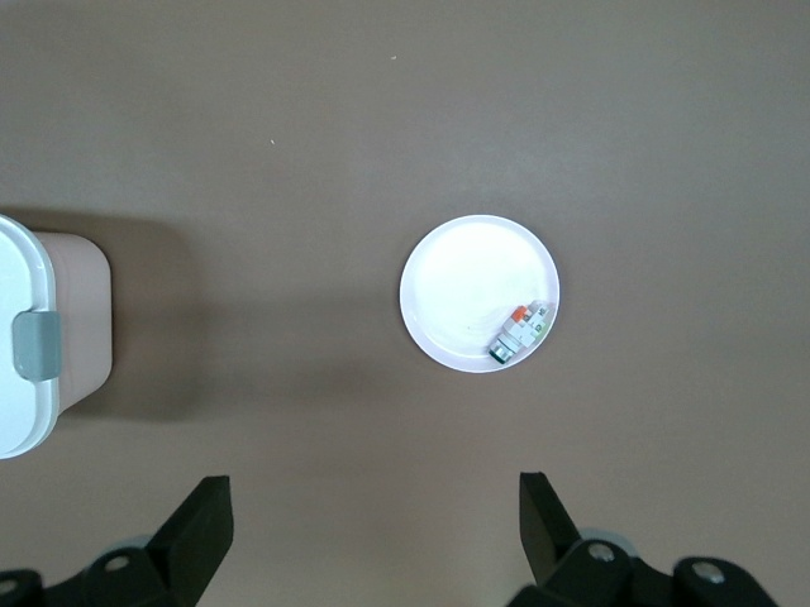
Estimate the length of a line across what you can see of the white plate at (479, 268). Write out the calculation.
Real size ≈ 18.3 cm
Edge pixels: (400, 294), (558, 294)
Size in the image = 558 − 400 = 158 px
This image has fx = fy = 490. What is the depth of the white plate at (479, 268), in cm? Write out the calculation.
Depth = focal length × real size / size in the image = 490 × 18.3 / 158 = 56.8 cm
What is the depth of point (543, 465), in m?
0.613
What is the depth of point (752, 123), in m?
0.546
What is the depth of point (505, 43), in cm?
54.2
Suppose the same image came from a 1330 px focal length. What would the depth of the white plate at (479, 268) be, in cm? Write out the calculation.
Depth = focal length × real size / size in the image = 1330 × 18.3 / 158 = 154.0 cm
